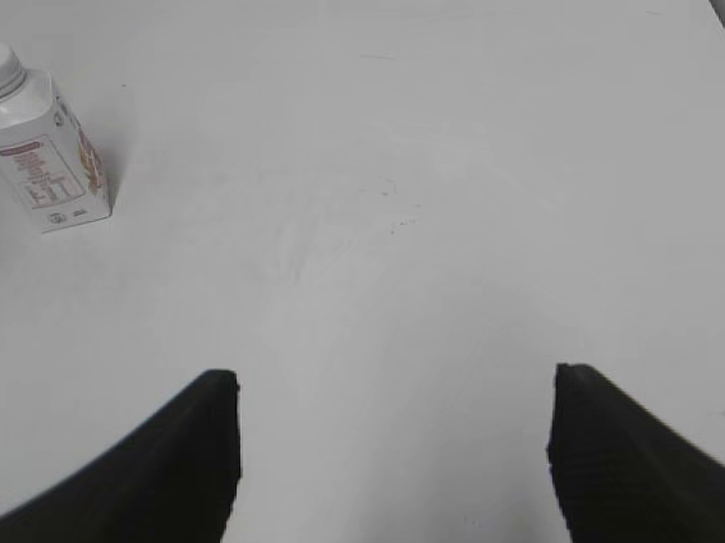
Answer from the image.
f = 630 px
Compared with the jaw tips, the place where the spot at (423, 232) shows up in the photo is higher.
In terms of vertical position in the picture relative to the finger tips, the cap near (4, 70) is further up.
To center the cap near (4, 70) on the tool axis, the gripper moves 22.2 cm to the left and 3.4 cm up.
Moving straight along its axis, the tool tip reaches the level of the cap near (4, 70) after 29.2 cm.
